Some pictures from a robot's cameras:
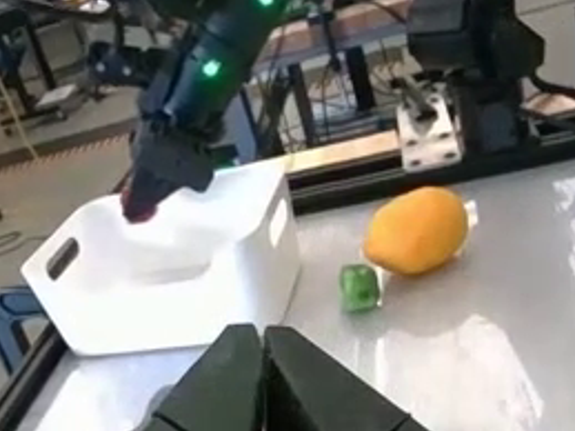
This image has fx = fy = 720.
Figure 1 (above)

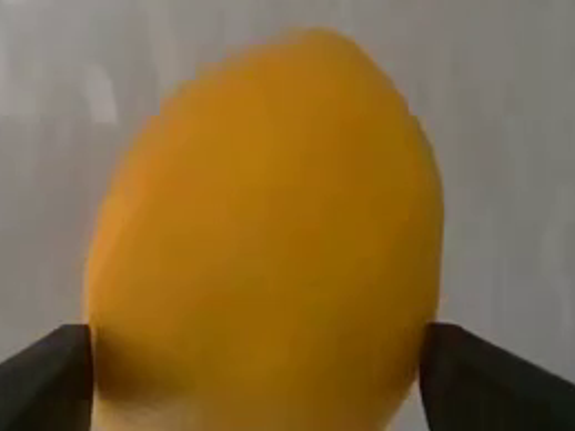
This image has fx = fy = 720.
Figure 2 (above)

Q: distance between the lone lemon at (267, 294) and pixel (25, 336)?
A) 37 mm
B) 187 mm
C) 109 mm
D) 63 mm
D
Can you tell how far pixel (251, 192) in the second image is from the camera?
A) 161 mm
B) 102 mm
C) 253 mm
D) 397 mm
B
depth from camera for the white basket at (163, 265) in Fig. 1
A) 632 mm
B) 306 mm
A
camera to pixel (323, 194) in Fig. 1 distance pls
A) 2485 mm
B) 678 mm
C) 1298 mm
B
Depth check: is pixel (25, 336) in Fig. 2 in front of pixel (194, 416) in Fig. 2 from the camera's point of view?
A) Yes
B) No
B
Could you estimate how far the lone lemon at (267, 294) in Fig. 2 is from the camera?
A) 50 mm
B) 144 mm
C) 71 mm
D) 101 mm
D
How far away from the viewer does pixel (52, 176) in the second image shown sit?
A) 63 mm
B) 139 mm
B
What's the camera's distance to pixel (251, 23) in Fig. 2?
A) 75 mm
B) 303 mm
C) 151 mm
C
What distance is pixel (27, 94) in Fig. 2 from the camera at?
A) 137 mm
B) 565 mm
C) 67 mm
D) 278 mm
A
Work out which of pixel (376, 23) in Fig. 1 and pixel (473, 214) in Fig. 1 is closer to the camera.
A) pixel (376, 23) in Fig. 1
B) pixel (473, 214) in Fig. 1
B
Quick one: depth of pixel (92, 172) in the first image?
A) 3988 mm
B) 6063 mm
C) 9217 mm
A
